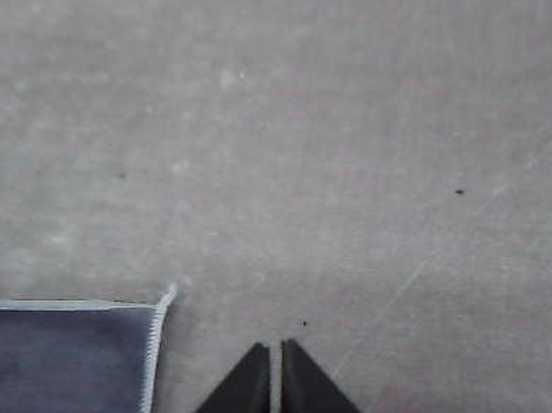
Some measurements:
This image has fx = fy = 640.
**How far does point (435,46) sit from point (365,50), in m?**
0.052m

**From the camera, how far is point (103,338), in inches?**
14.6in

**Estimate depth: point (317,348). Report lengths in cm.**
35.3cm

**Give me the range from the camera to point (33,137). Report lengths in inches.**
18.8in

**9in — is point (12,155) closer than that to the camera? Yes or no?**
no

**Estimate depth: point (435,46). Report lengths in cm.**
48.7cm

